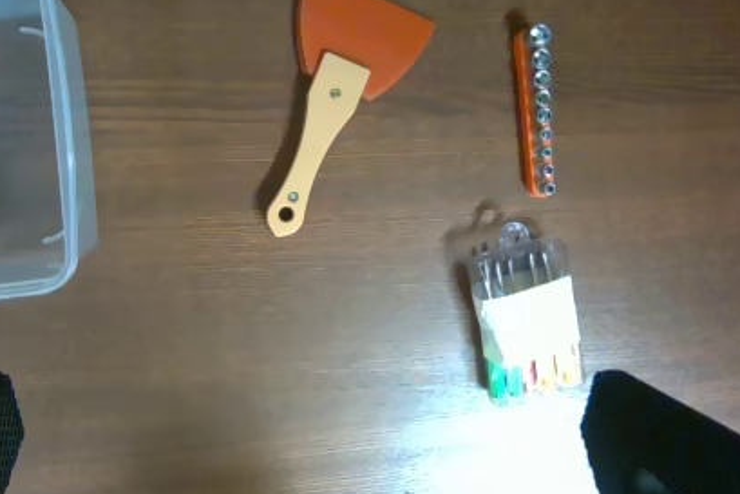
gripper advance to level with the scraper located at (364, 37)	347 millimetres
side offset from the jaws to the scraper	48 millimetres to the right
